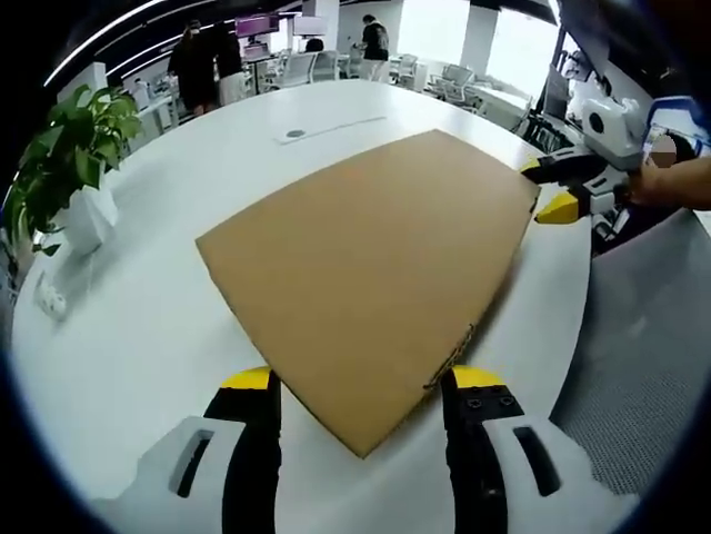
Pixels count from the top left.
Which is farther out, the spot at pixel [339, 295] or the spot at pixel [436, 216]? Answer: the spot at pixel [436, 216]
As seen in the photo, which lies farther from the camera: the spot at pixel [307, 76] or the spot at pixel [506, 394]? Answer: the spot at pixel [307, 76]
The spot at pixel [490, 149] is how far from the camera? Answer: 47.2 cm
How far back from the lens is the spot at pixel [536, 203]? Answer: 17.8 cm
